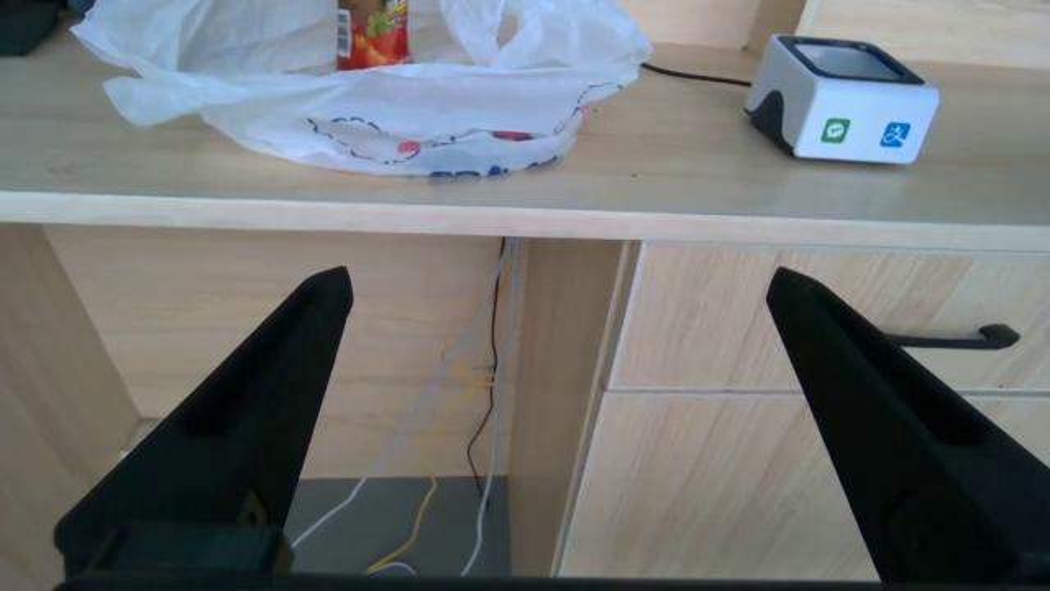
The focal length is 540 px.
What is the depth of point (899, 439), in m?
0.085
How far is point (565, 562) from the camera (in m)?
0.578
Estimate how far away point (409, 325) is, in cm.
93.5
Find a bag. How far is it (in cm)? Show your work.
Location: (410, 99)
Edge pixels: (104, 87), (622, 87)
Span in pixels = 622 - 104 = 518 px
Physical span ~ 30.5 cm
Depth = focal length * physical span / span in pixels = 540 * 30.5 / 518 = 31.8 cm
